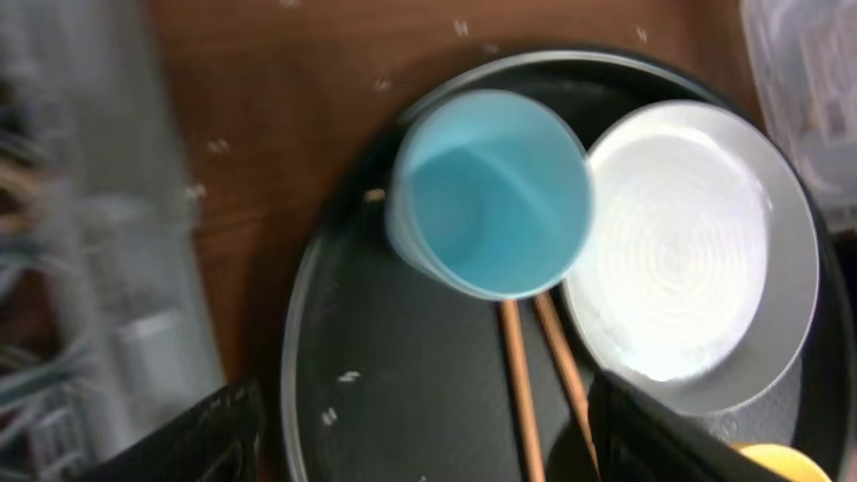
**Question:** In screen terms, is the small light blue cup up or down from the round black tray at <411, 421>?
A: down
B: up
**Answer:** B: up

**Question:** if the fingers only open to 0.2 m, is the small light blue cup too wide for them?
A: No
B: Yes
**Answer:** A: No

